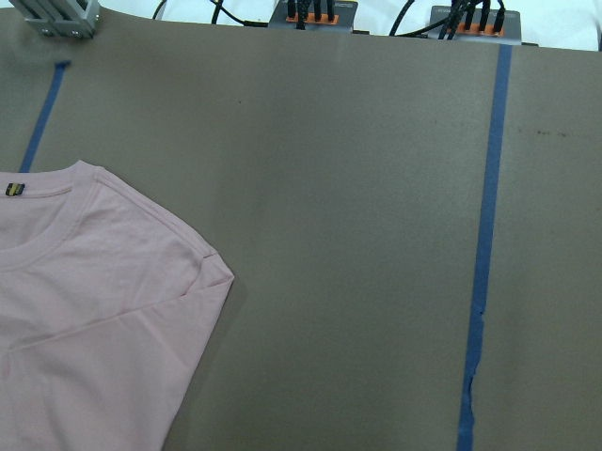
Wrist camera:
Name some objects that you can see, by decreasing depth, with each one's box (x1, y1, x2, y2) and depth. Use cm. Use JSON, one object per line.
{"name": "blue tape strip", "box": [19, 61, 71, 173], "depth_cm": 42.0}
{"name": "pink t-shirt", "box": [0, 161, 233, 451], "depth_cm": 34.9}
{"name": "blue tape strip", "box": [456, 45, 512, 451], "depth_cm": 31.8}

